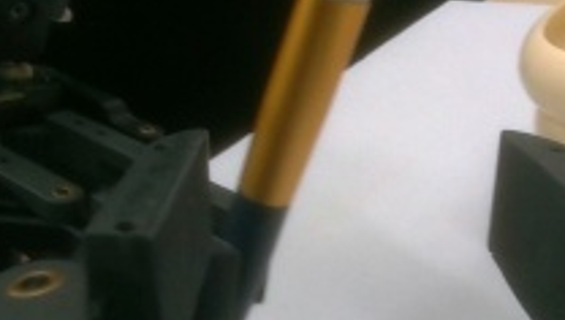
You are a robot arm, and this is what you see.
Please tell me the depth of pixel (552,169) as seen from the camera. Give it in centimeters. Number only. 8.4
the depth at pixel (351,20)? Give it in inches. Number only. 4.0
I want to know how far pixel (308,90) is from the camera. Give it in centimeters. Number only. 10.7
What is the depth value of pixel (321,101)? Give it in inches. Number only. 4.3
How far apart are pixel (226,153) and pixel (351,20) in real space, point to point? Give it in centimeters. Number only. 42.0
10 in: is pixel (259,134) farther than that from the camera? no
